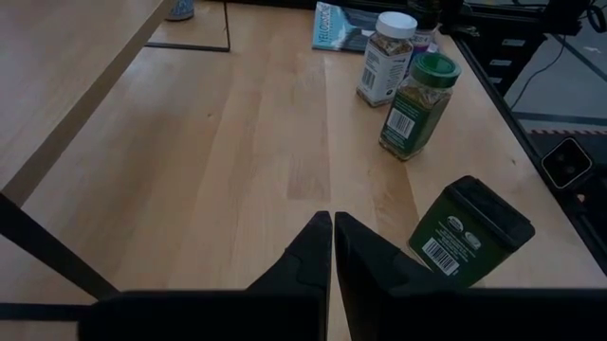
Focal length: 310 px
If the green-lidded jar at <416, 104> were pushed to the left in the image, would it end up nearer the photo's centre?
Yes
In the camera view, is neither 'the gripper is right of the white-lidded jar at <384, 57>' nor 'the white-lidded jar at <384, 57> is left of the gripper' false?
No
